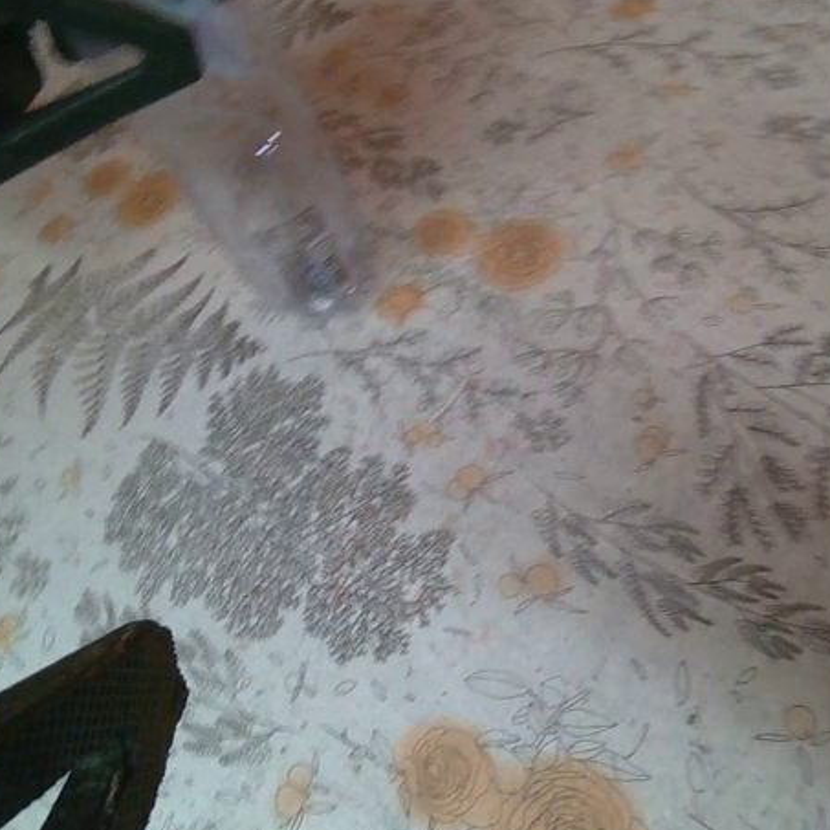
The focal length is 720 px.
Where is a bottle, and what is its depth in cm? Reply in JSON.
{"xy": [239, 136], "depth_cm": 24.6}
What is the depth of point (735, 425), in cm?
25.3
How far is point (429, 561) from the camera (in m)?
0.255
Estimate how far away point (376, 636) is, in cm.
24.7
